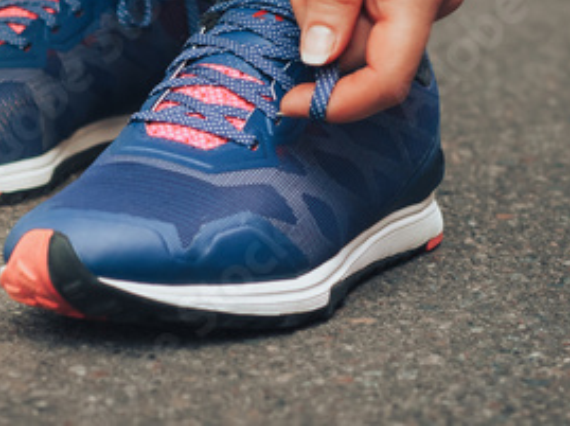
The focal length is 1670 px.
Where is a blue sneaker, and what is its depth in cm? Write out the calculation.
Pixel: (234, 189)
Endpoints: (5, 287), (437, 104)
Size in pixels = √((437 - 5)² + (287 - 104)²) = 469 px
Physical size ≈ 22.3 cm
Distance = focal length · physical size / size in pixels = 1670 · 22.3 / 469 = 79.4 cm
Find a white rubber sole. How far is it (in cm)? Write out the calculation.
Pixel: (308, 285)
Endpoints: (100, 280), (439, 234)
Size in pixels = √((439 - 100)² + (280 - 234)²) = 342 px
Physical size ≈ 16.2 cm
Distance = focal length · physical size / size in pixels = 1670 · 16.2 / 342 = 79.1 cm
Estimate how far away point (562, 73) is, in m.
1.18
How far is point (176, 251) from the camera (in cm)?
75.4
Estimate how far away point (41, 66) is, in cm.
93.7
